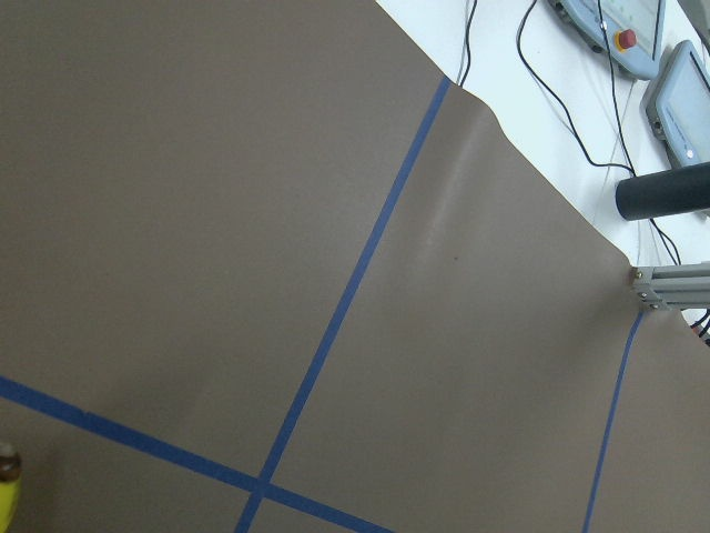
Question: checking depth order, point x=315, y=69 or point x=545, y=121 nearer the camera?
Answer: point x=315, y=69

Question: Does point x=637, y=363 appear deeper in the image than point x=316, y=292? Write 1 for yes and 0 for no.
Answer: 1

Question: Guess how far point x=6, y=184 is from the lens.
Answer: approximately 30.3 centimetres

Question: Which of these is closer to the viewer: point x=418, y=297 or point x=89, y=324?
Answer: point x=89, y=324

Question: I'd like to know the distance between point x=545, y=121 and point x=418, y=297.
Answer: approximately 42.7 centimetres

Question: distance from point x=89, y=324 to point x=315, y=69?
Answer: approximately 26.0 centimetres

